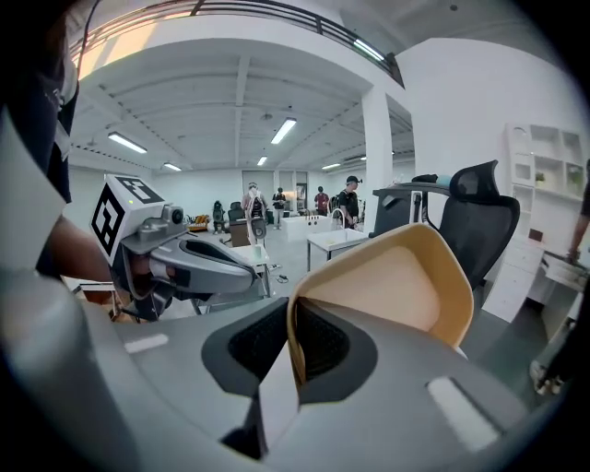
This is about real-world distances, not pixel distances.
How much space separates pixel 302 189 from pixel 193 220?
443.9cm

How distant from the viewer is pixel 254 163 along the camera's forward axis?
15.497ft

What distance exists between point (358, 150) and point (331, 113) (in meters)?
2.125

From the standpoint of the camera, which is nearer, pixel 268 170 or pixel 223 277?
pixel 223 277

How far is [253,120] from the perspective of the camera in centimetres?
231.9

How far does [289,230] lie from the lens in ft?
12.555

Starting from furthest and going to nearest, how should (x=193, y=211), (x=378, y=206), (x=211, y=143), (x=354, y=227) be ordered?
(x=193, y=211)
(x=211, y=143)
(x=354, y=227)
(x=378, y=206)

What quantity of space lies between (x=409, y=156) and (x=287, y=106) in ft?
12.790

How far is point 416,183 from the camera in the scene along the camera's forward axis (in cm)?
74.0

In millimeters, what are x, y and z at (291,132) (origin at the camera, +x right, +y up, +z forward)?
(-80, 2404, 2986)

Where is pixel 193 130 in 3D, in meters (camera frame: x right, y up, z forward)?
(-2.231, 2.204, 2.251)

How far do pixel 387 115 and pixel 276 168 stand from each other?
13.428 ft

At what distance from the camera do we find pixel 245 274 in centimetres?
14.4

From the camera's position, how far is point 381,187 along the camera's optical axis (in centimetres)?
138.5

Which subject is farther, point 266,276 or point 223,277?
point 266,276

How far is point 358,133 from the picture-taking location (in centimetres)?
270.4

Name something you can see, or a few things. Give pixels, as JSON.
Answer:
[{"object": "thin wall", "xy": [454, 286]}]

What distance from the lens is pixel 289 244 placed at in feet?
11.974
